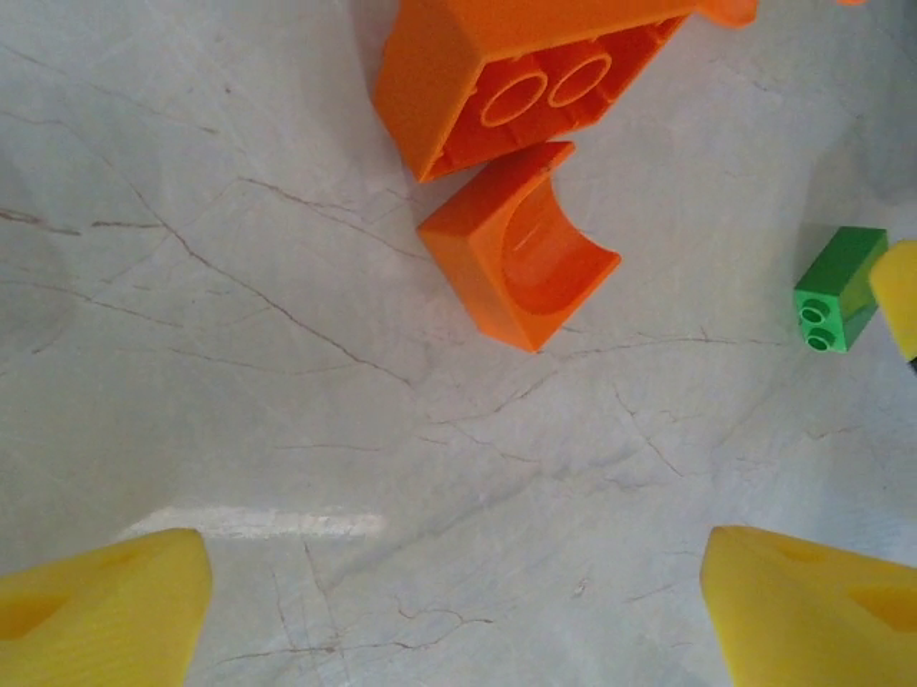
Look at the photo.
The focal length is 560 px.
<question>Adding atmospheric haze in post, where far objects fade toward gray, which of the hollow orange brick located at x=520, y=268 or the green hollow brick located at x=836, y=301 would keep more of its original color?</question>
<answer>the hollow orange brick</answer>
<question>Suppose someone at the camera is told the hollow orange brick located at x=520, y=268 is rightward of the green hollow brick located at x=836, y=301. Were they told the truth?</question>
<answer>no</answer>
<question>Hauling the green hollow brick located at x=836, y=301 over to the hollow orange brick located at x=520, y=268, which side of the green hollow brick located at x=836, y=301 is the leading side, left or right?</question>
<answer>left</answer>
